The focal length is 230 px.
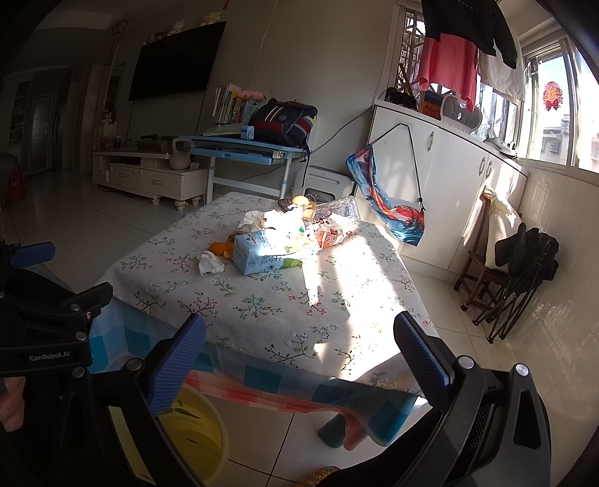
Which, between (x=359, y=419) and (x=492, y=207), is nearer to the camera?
(x=359, y=419)

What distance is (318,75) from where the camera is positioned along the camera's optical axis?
128.4 centimetres

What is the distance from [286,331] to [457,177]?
4.684 feet

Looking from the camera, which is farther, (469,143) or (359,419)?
(469,143)

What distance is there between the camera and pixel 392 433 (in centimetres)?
23.0

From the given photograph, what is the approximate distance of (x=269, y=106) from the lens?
44.91 inches

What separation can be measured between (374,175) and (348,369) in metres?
1.203

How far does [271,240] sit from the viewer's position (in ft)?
1.121

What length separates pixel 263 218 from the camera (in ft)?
1.272

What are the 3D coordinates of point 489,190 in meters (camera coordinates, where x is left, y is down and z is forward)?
(-1.225, -0.394, 1.070)

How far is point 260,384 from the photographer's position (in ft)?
1.013

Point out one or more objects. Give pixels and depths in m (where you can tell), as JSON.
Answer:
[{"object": "clear plastic container", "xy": [338, 209]}, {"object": "yellow basin", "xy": [195, 430], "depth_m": 0.333}]

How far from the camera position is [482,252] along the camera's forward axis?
1.175 meters

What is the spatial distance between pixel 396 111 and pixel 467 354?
1.357 m

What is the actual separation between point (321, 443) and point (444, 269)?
4.578 feet

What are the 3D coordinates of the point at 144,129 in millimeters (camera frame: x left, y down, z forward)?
(1640, -1288, 1774)

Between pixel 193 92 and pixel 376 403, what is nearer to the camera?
pixel 376 403

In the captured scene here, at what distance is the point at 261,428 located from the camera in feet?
1.494
